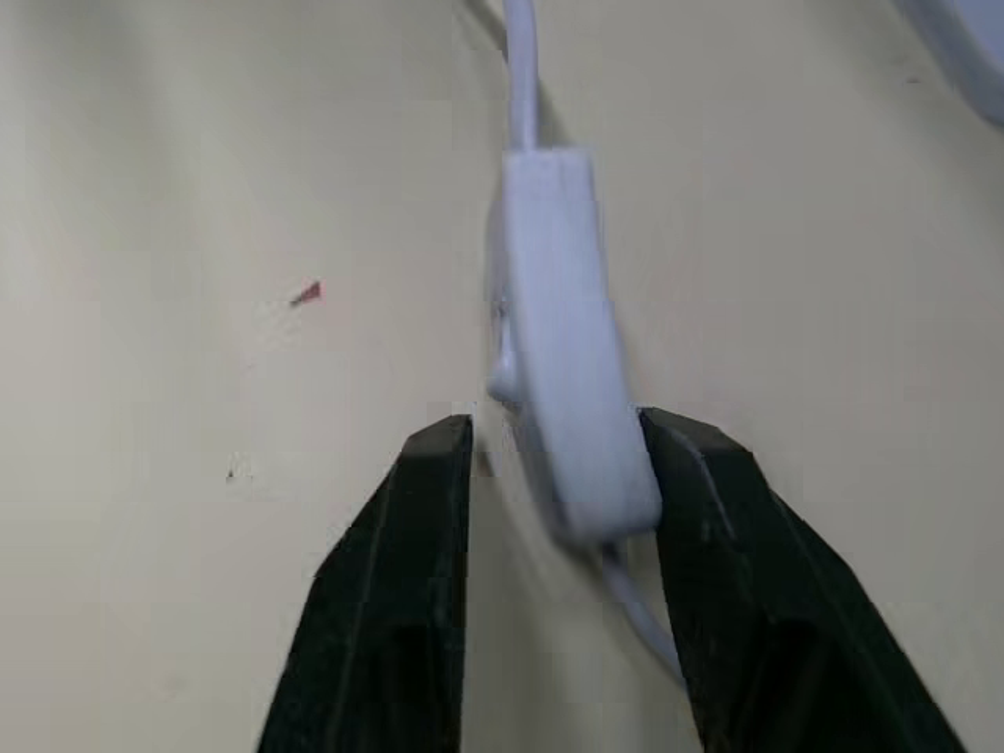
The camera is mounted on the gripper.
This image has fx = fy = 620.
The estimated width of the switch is 0.7 inches.
